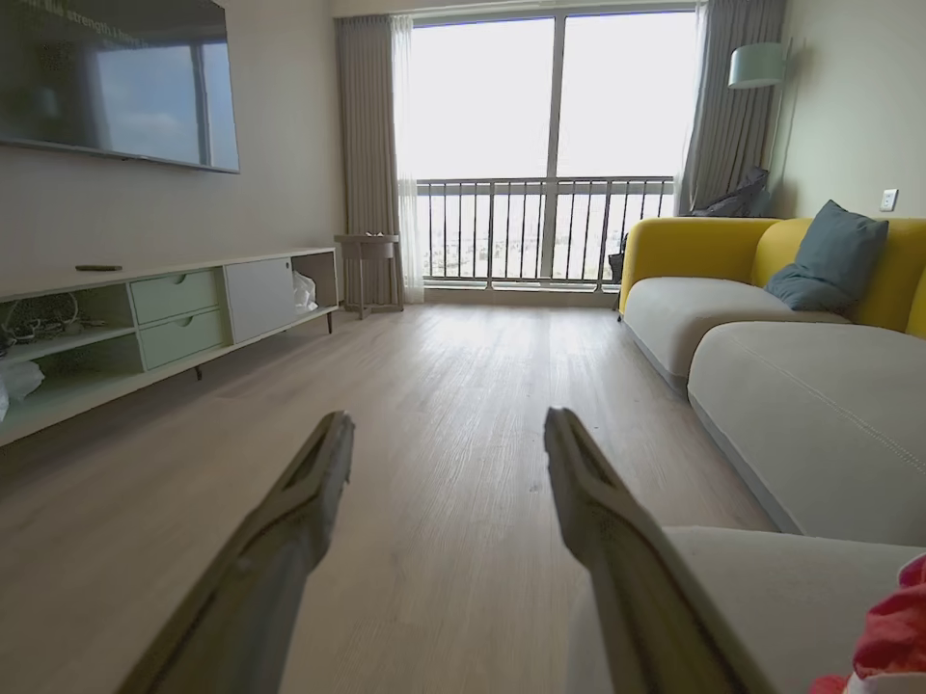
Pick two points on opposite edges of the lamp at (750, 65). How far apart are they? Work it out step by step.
Physical size: about 29.1 cm
Endpoints: (730, 65), (784, 65)
Size in the image = 784 - 730 = 54 px
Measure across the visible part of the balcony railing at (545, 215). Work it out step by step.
Physical size: about 75.4 cm
Endpoints: (545, 178), (546, 284)
Size in the image = sqrt((546 - 545)^2 + (284 - 178)^2) = 106 px
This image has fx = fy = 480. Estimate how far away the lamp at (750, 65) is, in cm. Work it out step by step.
Distance from the camera = focal length * physical size / size in the image = 480 * 29.1 / 54 = 258.7 cm
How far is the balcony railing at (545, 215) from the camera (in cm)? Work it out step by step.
Distance from the camera = focal length * physical size / size in the image = 480 * 75.4 / 106 = 341.4 cm
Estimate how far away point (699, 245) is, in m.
2.446
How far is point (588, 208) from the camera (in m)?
3.421
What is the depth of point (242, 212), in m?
2.378
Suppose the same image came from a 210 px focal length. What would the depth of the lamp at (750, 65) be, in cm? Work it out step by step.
Distance from the camera = focal length * physical size / size in the image = 210 * 29.1 / 54 = 113.2 cm
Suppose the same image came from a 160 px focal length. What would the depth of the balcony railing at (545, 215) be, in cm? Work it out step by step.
Distance from the camera = focal length * physical size / size in the image = 160 * 75.4 / 106 = 113.8 cm
